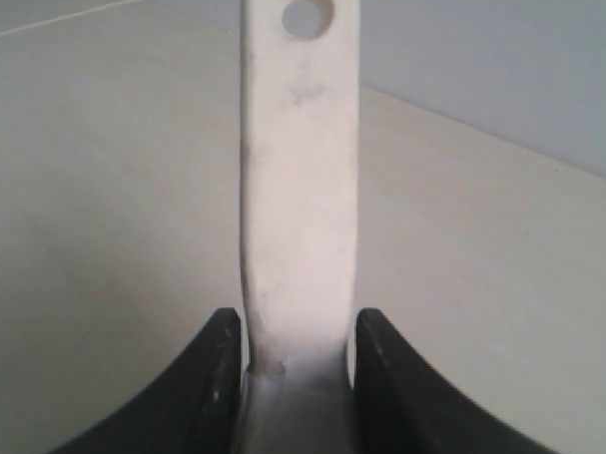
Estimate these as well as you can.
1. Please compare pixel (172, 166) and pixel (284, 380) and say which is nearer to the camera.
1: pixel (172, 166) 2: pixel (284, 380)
2: pixel (284, 380)
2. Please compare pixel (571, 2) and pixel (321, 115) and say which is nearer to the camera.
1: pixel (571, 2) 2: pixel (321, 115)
2: pixel (321, 115)
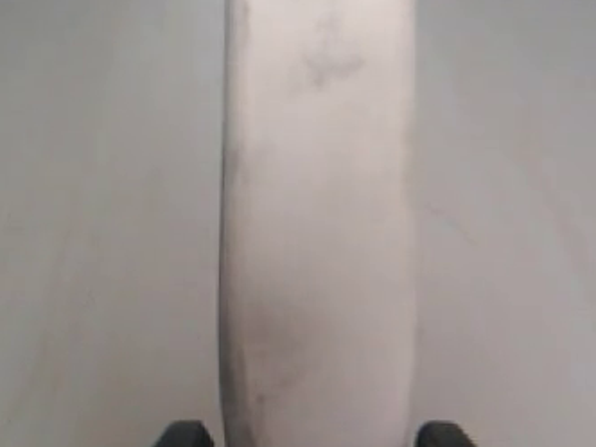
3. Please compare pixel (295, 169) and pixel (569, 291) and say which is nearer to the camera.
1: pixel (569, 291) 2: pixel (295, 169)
2: pixel (295, 169)
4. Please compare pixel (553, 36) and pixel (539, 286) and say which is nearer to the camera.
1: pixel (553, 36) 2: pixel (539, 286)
2: pixel (539, 286)
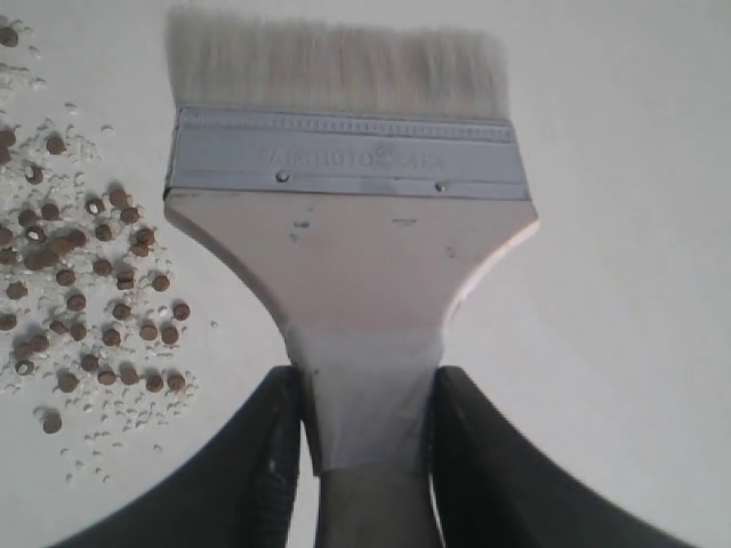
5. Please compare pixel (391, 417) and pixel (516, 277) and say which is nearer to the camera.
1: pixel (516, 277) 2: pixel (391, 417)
2: pixel (391, 417)
